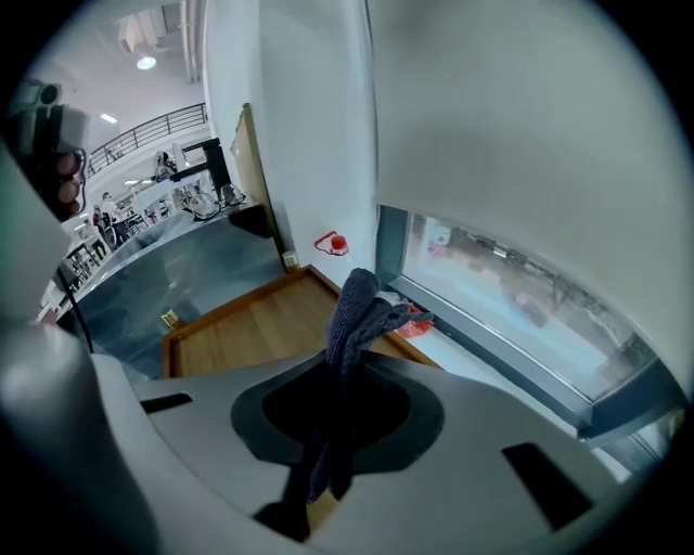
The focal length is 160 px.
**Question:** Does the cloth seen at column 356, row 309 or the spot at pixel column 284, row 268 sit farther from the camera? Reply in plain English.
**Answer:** As for the cloth seen at column 356, row 309 and the spot at pixel column 284, row 268, the farther away is the spot at pixel column 284, row 268.

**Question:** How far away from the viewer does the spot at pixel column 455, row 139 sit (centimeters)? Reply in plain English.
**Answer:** The spot at pixel column 455, row 139 is at a depth of 17.9 centimeters.

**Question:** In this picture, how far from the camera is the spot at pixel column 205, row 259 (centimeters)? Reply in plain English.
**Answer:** From where the picture was taken, the spot at pixel column 205, row 259 is about 22.6 centimeters away.

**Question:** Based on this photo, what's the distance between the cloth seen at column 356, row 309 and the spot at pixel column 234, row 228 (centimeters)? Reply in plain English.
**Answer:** Going straight from the cloth seen at column 356, row 309 to the spot at pixel column 234, row 228 covers 25.6 centimeters.

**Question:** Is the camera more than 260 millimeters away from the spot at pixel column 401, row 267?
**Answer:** yes

